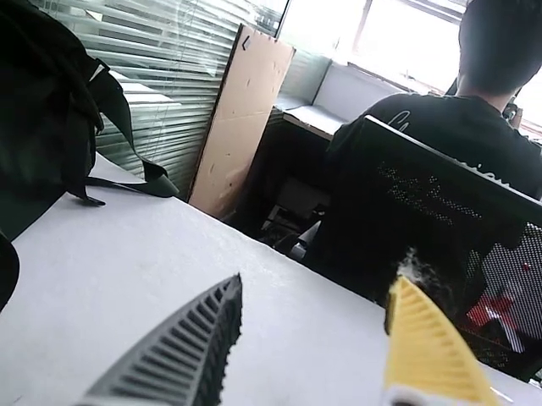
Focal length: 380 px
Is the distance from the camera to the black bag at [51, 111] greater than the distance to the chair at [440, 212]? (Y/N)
N

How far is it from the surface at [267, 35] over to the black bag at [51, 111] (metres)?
0.836 metres

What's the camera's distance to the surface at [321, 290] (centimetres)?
50.0 centimetres

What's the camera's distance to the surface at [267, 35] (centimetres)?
113.2 centimetres

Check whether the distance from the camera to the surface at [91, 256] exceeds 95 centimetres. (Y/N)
N

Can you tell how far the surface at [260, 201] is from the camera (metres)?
1.957 metres

